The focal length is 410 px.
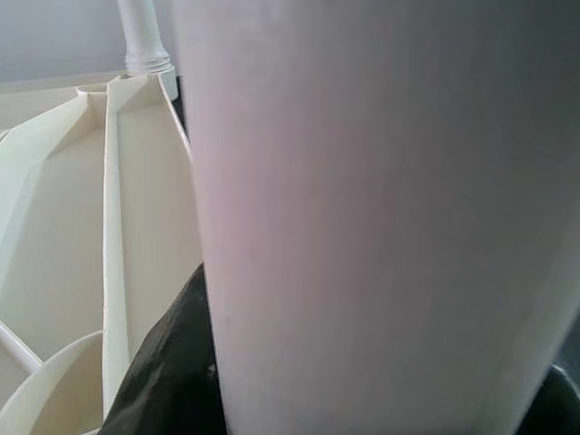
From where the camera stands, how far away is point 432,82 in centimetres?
4.0

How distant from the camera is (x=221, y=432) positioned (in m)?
0.062

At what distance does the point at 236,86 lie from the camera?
0.153 feet

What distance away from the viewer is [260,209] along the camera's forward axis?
5.1cm

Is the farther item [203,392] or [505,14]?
[203,392]

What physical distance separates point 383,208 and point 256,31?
0.024m

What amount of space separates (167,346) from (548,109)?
0.058m

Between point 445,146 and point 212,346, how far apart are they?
4.3 cm

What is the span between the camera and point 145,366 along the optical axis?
0.061m

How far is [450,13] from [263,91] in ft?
0.066

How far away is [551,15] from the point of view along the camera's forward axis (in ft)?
0.122

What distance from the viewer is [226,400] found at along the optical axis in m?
0.061

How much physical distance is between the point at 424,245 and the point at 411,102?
16mm

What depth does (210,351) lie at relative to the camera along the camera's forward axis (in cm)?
6.1

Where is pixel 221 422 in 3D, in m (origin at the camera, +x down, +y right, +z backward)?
(0.031, -0.010, -0.062)

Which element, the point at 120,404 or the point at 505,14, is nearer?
the point at 505,14

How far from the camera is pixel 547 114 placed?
41 mm

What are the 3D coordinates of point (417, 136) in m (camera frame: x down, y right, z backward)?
(-0.008, 0.013, -0.042)

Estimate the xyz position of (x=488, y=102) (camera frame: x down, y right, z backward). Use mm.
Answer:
(-11, 20, -40)
